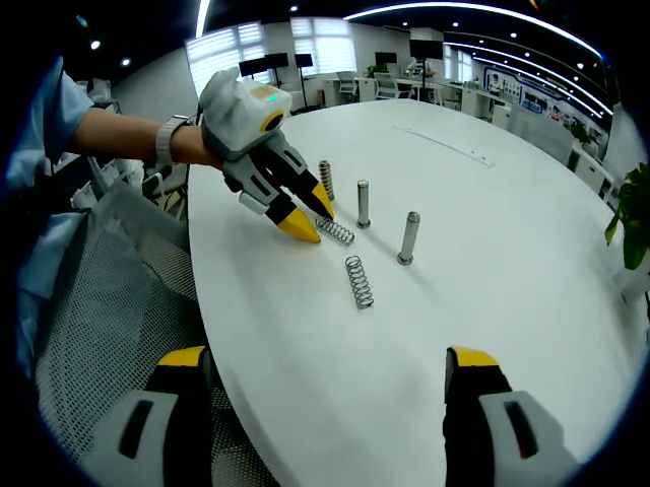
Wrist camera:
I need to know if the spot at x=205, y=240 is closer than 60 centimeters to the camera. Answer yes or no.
Yes.

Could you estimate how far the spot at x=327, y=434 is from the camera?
11.6 centimeters.

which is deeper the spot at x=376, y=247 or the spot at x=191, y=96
The spot at x=191, y=96.

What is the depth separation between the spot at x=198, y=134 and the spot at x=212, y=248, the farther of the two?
9.6 centimeters.

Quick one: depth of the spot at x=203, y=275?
23.5 centimeters.

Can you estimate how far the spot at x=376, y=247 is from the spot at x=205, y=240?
23.9 centimeters.

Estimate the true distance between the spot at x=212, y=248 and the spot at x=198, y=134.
15.4 centimeters.

